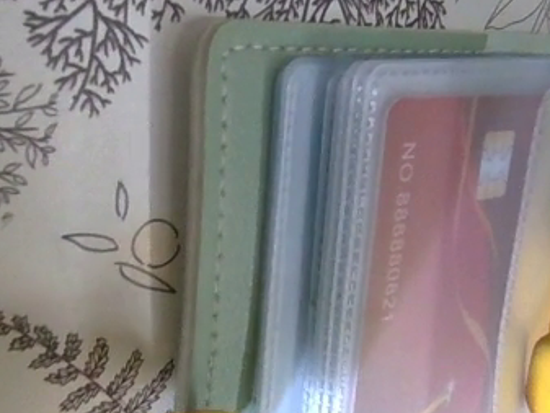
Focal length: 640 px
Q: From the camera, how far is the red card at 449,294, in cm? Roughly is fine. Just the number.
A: 11
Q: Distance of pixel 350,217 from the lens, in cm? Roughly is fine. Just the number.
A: 9
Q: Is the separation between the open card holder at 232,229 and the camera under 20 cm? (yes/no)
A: yes
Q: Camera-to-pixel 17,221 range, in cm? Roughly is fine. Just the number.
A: 8
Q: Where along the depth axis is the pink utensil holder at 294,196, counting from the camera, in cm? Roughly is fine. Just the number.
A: no pink utensil holder in this image
